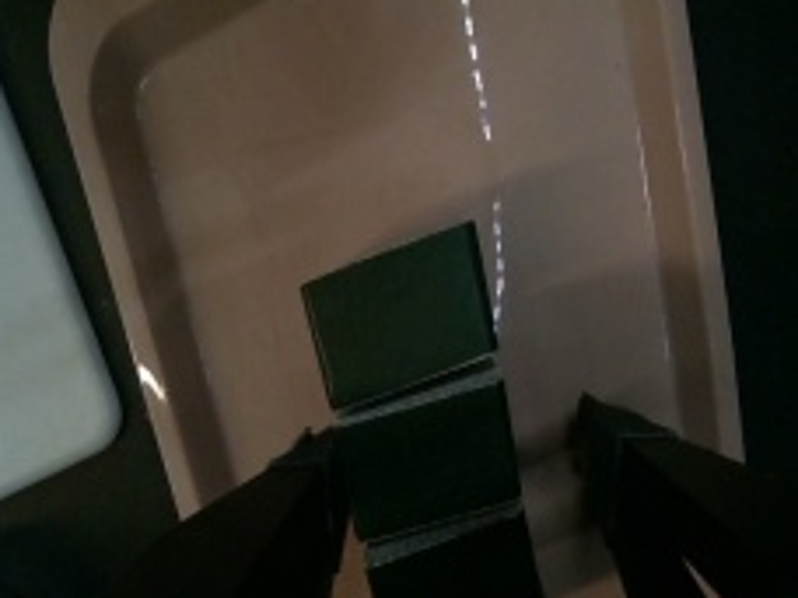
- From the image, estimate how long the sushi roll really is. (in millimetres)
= 39
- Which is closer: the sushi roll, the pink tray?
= sushi roll
